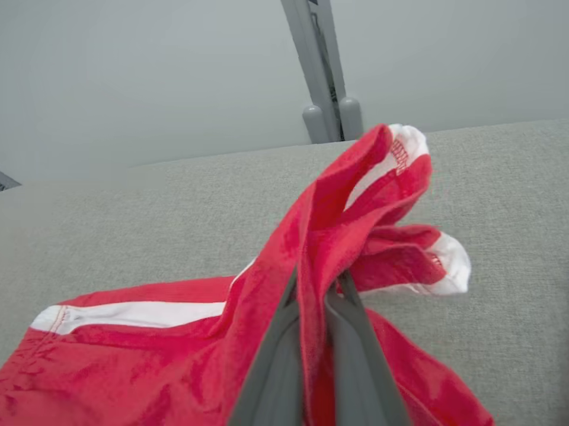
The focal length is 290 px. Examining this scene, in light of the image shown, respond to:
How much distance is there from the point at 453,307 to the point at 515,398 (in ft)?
0.174

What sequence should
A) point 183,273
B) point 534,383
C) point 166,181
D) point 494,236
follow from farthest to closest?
point 166,181, point 183,273, point 494,236, point 534,383

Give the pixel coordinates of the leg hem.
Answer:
[406, 148]

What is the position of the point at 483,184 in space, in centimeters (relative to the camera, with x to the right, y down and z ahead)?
(15.6, -2.2, 21.1)

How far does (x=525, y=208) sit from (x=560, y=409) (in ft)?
0.409

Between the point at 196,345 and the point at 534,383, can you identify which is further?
the point at 196,345

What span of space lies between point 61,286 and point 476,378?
0.364 m

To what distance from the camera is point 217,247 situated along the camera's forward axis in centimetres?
26.3

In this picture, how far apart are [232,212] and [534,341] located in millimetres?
245

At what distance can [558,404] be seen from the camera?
0.125 m

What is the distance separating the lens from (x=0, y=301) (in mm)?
335

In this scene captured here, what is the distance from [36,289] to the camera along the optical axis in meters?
0.323

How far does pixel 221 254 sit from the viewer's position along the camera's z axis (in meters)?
0.256

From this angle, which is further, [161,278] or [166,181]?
[166,181]

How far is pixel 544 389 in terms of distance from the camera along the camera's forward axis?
131mm

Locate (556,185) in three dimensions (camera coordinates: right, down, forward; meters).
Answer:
(0.199, -0.020, 0.189)

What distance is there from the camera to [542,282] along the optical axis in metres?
0.158

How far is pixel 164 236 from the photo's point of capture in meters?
0.296
